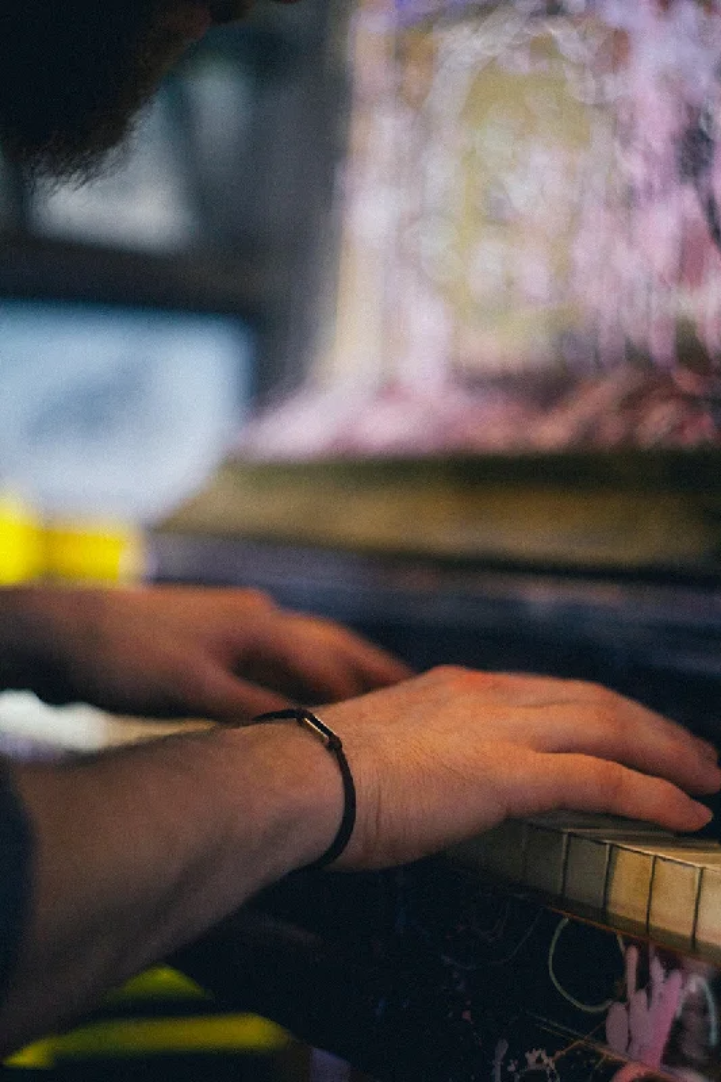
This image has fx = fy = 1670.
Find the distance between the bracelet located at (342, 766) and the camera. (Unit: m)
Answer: 0.635 m.
